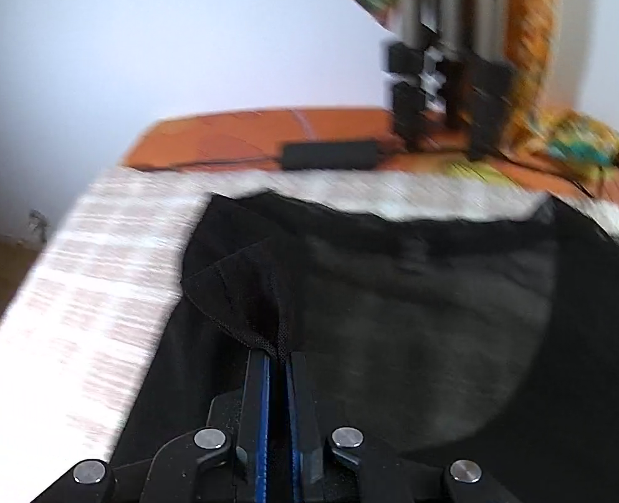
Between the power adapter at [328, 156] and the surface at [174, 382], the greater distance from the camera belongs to the power adapter at [328, 156].
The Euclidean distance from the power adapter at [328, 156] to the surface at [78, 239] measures 0.19 m.
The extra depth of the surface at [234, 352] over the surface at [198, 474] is 0.10 m.
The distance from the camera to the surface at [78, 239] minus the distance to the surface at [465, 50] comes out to 0.07 m.
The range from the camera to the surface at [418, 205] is 0.21 m.
